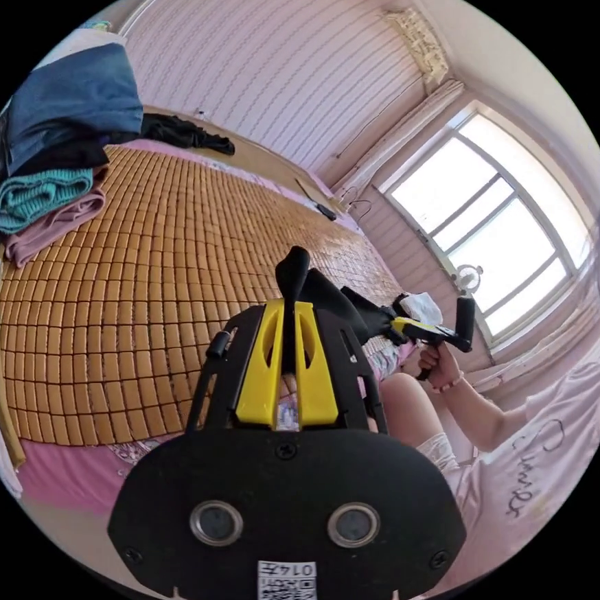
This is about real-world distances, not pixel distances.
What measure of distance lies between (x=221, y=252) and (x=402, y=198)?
7.844ft

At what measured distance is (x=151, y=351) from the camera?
227mm

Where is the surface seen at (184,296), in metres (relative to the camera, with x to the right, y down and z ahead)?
(-0.206, -0.005, 0.307)

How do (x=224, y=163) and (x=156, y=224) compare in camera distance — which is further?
(x=224, y=163)

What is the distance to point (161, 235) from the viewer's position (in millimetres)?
339

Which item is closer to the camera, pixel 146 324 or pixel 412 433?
pixel 146 324

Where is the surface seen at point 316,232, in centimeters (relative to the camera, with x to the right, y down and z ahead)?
(8.2, -32.6, 89.8)

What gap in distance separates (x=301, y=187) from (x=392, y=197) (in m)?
1.471

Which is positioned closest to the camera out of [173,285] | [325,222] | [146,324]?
[146,324]

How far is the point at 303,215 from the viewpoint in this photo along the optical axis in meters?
0.915

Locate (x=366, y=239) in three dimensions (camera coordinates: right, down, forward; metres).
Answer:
(0.569, -0.506, 1.536)

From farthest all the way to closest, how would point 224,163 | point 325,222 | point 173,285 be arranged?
point 325,222, point 224,163, point 173,285

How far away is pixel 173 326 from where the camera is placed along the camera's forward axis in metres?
0.269

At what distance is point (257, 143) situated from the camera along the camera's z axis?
1390 millimetres

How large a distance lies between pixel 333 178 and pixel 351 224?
1135mm

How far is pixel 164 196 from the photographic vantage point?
0.397 meters

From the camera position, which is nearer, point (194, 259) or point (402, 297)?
point (194, 259)

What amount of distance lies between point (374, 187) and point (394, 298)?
1.685m

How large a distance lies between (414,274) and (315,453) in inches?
83.97

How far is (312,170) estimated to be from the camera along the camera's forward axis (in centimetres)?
196.1

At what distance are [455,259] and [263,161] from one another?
1995mm

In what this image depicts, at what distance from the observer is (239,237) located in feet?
1.663

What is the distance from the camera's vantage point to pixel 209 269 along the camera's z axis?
15.09 inches
